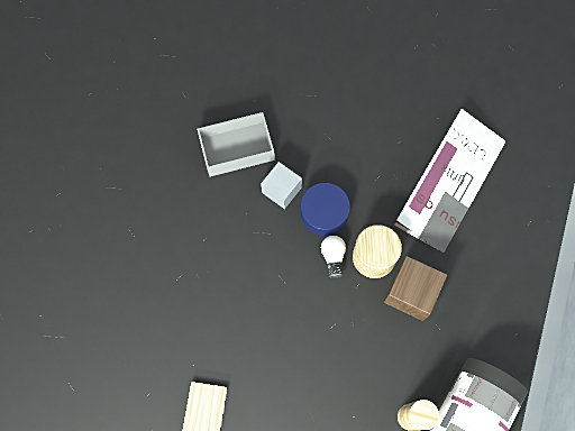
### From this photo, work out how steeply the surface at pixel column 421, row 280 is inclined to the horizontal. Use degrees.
about 0 degrees

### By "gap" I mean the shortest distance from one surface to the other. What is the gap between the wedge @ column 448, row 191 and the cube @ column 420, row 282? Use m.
about 0.031m

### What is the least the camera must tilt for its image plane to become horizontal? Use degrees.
about 17 degrees

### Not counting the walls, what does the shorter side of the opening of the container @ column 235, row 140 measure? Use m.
about 0.042m

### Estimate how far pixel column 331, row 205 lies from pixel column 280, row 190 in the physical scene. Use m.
about 0.055m

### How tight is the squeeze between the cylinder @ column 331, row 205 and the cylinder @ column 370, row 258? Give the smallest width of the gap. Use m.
about 0.022m

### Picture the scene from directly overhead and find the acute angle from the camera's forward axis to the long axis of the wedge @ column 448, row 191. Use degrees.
about 33 degrees

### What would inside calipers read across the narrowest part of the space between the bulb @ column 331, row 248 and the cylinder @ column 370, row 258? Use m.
about 0.008m

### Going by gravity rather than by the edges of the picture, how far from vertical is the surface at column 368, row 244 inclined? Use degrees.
about 90 degrees

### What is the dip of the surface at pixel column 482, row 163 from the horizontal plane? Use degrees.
about 18 degrees

